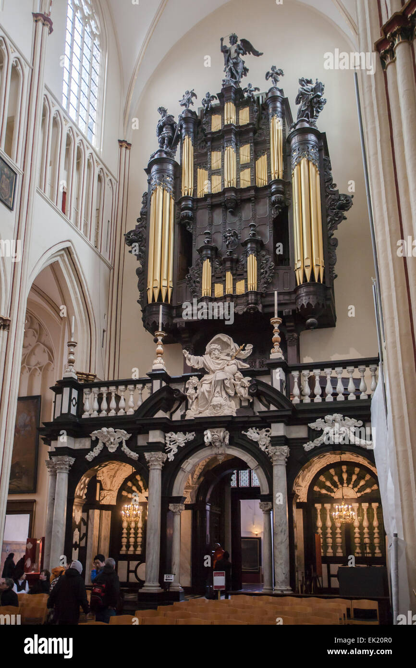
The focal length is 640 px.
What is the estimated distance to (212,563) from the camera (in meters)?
12.4

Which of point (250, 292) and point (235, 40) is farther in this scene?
point (235, 40)

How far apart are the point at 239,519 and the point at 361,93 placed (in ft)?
31.5

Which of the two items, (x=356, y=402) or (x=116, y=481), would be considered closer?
(x=356, y=402)

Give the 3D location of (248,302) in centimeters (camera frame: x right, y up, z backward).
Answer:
(94, 74, -1481)

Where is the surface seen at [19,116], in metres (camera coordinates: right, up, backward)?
(-4.30, 4.97, -14.55)

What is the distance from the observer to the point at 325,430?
1127 cm

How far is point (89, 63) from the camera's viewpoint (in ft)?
62.3

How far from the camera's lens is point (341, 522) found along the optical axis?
482 inches

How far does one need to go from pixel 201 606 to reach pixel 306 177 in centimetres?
1088

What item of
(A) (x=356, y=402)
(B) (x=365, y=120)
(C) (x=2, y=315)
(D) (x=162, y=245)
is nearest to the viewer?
(B) (x=365, y=120)

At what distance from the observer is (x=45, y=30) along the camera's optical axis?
15641mm

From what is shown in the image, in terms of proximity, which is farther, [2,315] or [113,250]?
[113,250]

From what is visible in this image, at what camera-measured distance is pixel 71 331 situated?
1697 centimetres

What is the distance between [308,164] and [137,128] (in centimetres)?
733

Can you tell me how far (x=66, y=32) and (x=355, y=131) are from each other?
27.5 ft

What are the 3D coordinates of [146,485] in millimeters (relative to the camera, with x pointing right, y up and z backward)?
(-1211, -2995, -12609)

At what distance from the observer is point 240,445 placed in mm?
11758

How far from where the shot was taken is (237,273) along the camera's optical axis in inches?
607

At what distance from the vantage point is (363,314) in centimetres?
1594

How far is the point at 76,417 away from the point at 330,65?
12.5 m

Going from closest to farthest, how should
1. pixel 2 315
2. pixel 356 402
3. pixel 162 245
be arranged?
1. pixel 356 402
2. pixel 2 315
3. pixel 162 245

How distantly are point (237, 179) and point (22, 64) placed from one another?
5.81m
